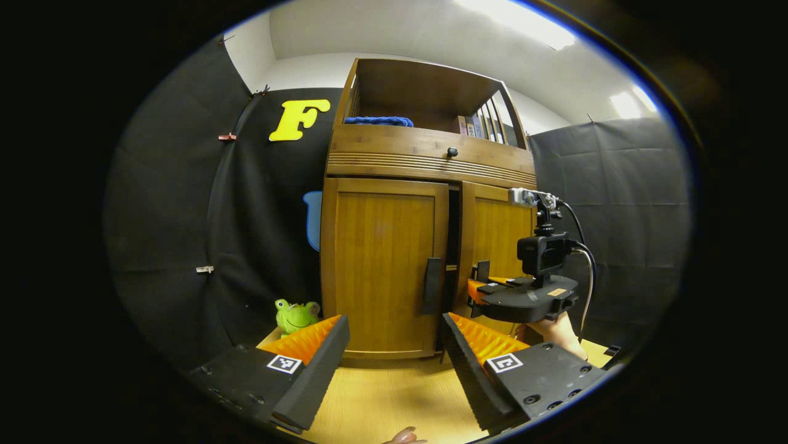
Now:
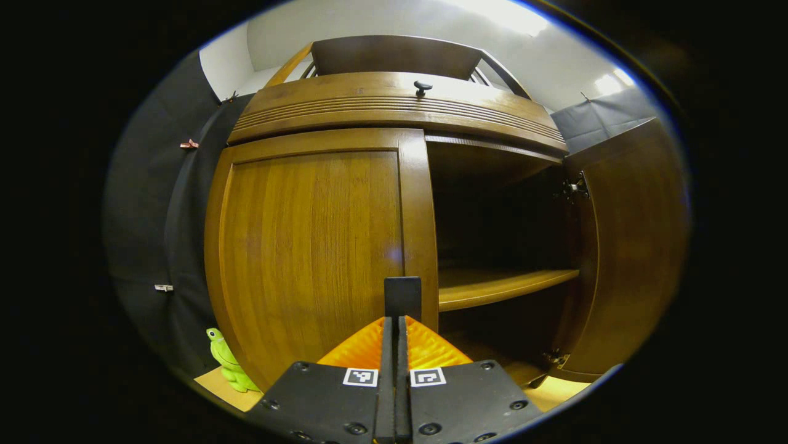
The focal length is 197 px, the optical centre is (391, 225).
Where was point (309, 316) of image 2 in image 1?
[387, 275]
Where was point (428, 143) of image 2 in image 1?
[450, 192]
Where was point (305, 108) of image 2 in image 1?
[382, 159]
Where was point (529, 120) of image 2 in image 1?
[513, 170]
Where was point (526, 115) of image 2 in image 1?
[511, 166]
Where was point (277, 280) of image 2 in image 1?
[372, 259]
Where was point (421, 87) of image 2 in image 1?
[451, 153]
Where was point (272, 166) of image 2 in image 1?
[367, 199]
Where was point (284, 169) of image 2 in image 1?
[376, 202]
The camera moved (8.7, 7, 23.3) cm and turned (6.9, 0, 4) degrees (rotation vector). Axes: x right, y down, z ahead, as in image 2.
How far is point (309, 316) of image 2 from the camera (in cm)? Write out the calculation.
In image 1: (387, 275)
Lens distortion: too large to triangulate
Estimated depth ≈ 17.4 cm
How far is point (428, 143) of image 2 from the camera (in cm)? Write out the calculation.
In image 1: (450, 192)
Lens distortion: too large to triangulate
Estimated depth ≈ 23.3 cm
